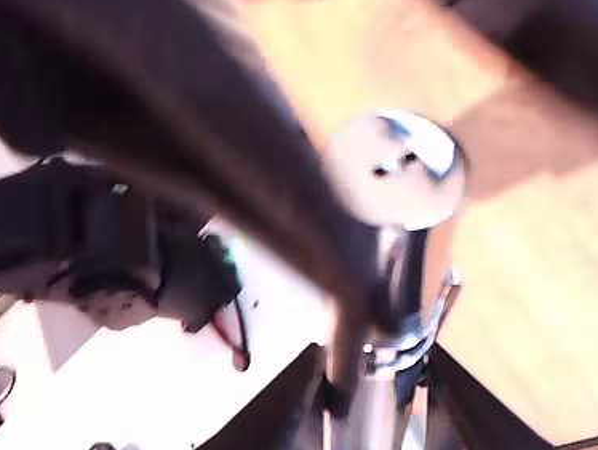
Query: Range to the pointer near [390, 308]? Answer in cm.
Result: 10 cm
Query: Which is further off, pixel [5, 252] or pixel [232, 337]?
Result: pixel [232, 337]
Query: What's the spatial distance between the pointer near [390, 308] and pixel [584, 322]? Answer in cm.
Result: 31 cm
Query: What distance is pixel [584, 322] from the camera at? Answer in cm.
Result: 37 cm
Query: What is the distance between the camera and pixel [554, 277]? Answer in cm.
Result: 38 cm
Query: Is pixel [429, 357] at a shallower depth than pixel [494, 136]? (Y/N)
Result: Y
